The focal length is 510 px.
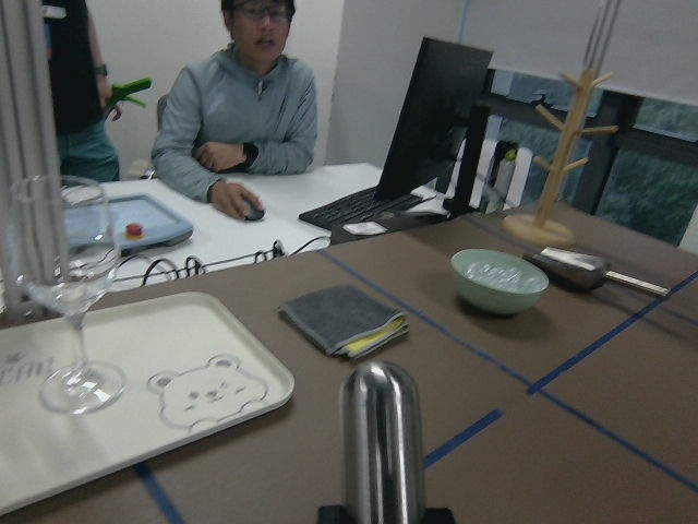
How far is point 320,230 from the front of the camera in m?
1.186

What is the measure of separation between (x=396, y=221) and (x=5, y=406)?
83.8cm

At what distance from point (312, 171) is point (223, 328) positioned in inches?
44.15

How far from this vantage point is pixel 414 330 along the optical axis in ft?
2.124

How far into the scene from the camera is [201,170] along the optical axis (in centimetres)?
129.8

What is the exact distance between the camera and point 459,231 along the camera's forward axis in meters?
1.016

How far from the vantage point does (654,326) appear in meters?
0.766

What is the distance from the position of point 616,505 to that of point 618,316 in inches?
16.17

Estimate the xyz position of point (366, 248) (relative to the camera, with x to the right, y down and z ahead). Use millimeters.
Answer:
(30, -28, 868)

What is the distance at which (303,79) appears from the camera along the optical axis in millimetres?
1510

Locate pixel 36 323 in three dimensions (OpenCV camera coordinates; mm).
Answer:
(-331, 62, 535)

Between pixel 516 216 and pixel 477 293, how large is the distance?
50.7 cm

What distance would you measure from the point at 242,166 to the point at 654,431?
4.051ft

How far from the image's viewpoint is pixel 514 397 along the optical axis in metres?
0.553

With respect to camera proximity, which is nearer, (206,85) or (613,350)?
(613,350)

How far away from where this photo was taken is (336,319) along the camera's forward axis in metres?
0.619

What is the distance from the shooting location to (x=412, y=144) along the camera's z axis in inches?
39.92

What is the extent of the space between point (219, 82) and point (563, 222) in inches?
37.85

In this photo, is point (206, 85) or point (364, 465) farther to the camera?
point (206, 85)

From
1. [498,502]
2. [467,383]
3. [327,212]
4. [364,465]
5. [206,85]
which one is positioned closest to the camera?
[364,465]

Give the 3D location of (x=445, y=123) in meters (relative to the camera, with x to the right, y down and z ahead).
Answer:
(0.215, -0.316, 1.137)

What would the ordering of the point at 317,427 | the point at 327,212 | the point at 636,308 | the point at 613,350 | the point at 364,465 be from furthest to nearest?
the point at 327,212 > the point at 636,308 > the point at 613,350 > the point at 317,427 > the point at 364,465

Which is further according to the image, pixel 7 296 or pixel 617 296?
pixel 617 296
